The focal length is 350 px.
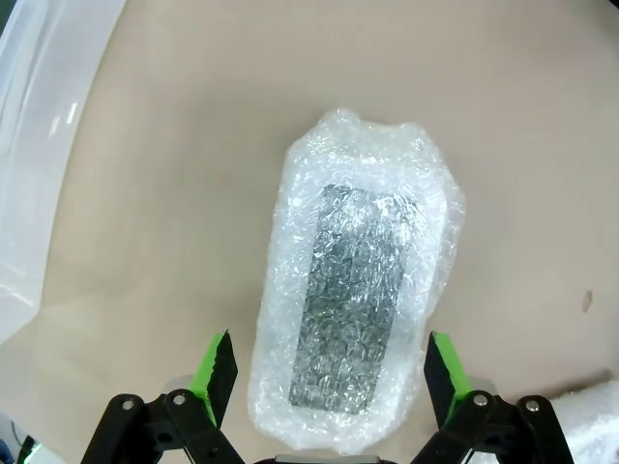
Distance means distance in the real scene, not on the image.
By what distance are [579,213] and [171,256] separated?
0.877 feet

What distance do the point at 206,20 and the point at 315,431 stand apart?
9.62 inches

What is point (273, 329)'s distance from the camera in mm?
154

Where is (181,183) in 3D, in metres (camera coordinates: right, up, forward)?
(-0.076, 0.034, 0.198)

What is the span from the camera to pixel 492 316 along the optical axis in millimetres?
198

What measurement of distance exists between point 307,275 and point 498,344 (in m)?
0.146

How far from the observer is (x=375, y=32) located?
0.176m

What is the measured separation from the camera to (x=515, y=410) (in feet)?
0.273

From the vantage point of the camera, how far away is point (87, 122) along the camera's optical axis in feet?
0.639

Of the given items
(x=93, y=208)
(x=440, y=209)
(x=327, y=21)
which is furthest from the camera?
(x=93, y=208)

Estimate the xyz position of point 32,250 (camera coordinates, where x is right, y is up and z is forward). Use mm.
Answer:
(-217, -8, 213)

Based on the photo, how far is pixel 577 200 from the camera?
182 mm

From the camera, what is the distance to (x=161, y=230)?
20.3 centimetres

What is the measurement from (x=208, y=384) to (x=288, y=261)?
62 millimetres

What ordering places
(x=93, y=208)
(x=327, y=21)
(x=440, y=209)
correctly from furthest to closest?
(x=93, y=208), (x=327, y=21), (x=440, y=209)

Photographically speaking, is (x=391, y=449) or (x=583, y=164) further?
(x=391, y=449)

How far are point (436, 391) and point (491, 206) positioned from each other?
0.123 meters

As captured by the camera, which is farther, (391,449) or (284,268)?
(391,449)

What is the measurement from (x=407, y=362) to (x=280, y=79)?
0.164m

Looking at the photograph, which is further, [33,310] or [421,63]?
[33,310]

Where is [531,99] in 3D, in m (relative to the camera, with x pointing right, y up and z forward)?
(0.138, 0.088, 0.174)

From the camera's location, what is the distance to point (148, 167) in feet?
0.648

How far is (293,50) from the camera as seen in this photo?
181 mm
